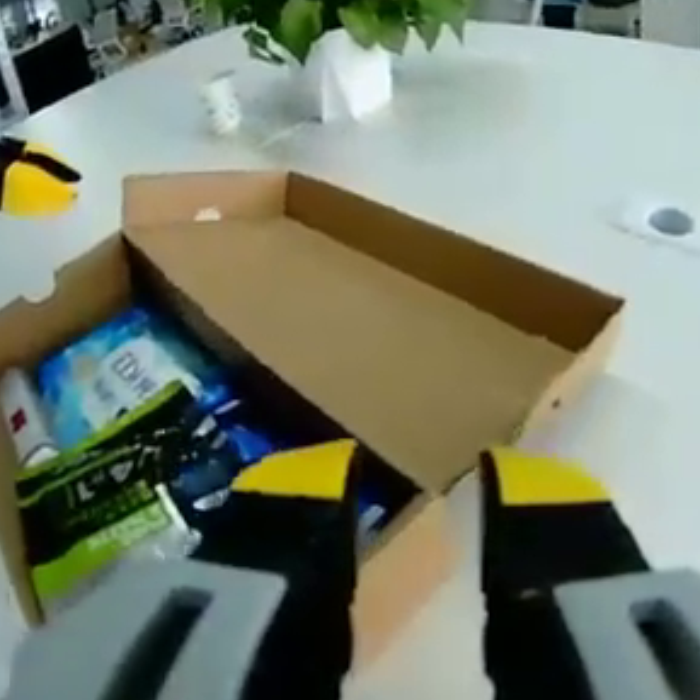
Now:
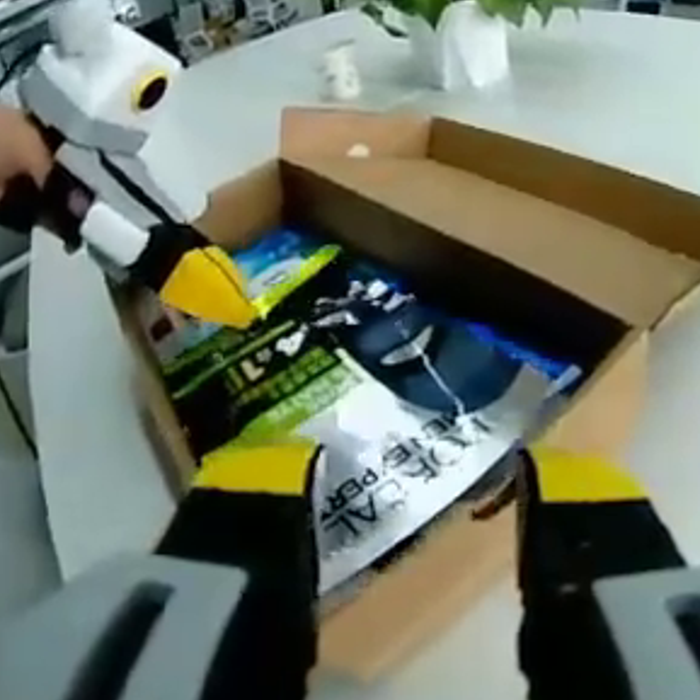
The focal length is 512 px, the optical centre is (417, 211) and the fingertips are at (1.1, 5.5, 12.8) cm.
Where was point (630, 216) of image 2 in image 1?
[490, 296]
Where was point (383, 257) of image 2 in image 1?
[219, 355]
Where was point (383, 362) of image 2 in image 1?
[196, 506]
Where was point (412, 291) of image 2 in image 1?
[237, 396]
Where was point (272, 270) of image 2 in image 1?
[122, 349]
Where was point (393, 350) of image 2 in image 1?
[208, 494]
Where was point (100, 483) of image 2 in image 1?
out of view
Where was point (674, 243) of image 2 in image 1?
[535, 325]
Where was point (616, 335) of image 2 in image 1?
[409, 493]
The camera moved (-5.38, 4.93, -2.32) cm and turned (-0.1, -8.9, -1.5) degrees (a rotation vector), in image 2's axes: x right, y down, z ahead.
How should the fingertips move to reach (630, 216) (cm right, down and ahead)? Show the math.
In image 1: (490, 296)
Lens distortion: small
Without the rotation = (490, 296) rotated by (0.1, 8.9, 1.5) degrees = (571, 301)
Disparity in y = 301 - 216 = 85 px
Pixels from centre = 301 - 211 = 90 px
Depth = (focal length × move down - pixels from centre × move ahead) / disparity = (512 × 4.93 - 90 × (-2.32)) / 85 = (2524.16 - (-208.8)) / 85 = 2732.96 / 85 = 32.2 cm
Right of the camera ≈ 14.2 cm
Down from the camera ≈ 0.4 cm
From the fingertips = (right, down, depth) - fingertips = (14.2, 0.4, 32.2) - (1.1, 5.5, 12.8) = (13.1, -5.1, 19.4) cm
Between the fingers? no
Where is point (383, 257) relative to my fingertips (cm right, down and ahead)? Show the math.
In image 1: (219, 355)
Lens distortion: too large to triangulate
Depth by eye ≈ 30.0 cm
Right of the camera = (x - centre x) × depth / focal length = (383 - 417) × 30.0 / 512 = -2.0 cm
Down from the camera = (y - centre y) × depth / focal length = (257 - 211) × 30.0 / 512 = 2.7 cm
From the fingertips = (right, down, depth) - fingertips = (-2.0, 2.7, 30.0) - (1.1, 5.5, 12.8) = (-3.1, -2.8, 17.2) cm
Between the fingers? no
